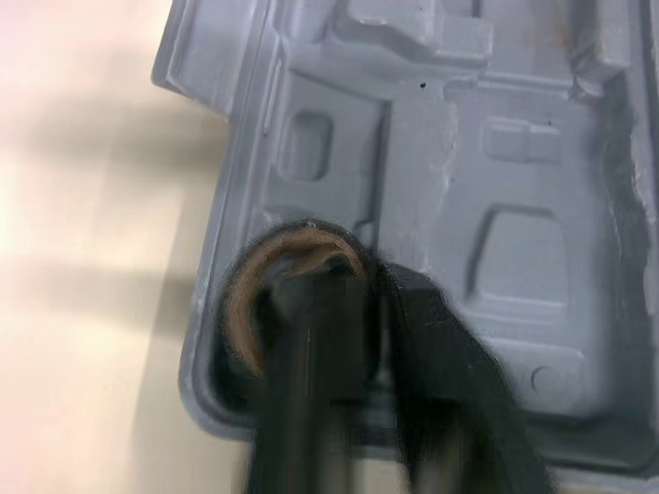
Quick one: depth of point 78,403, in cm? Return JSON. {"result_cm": 11}
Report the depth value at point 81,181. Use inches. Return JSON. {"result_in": 5}
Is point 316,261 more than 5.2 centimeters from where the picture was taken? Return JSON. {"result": true}
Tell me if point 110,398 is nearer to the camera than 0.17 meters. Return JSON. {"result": true}
